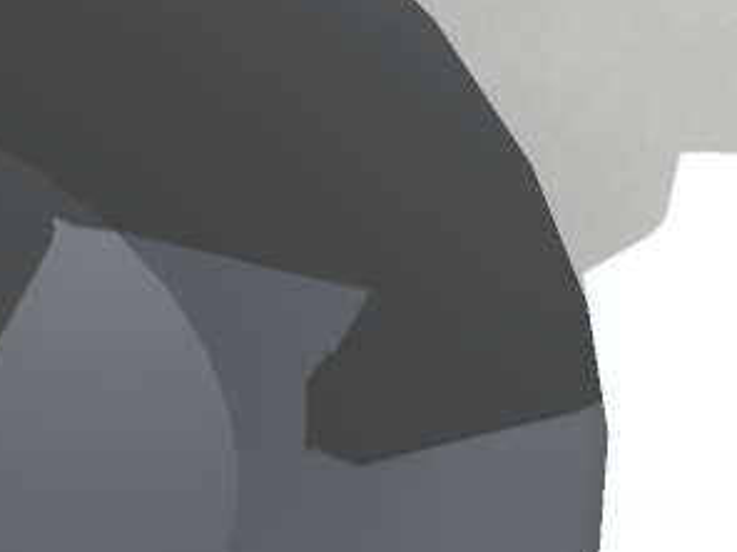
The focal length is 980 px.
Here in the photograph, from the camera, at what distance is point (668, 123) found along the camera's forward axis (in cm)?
11.5

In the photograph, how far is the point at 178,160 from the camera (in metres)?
0.10

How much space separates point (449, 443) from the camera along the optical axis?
0.12m

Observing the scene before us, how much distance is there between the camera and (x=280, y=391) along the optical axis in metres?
0.12

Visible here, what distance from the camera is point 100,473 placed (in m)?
0.13

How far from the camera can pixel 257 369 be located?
0.12 meters

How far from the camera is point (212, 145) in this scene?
9.8 cm

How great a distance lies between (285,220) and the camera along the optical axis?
0.10m
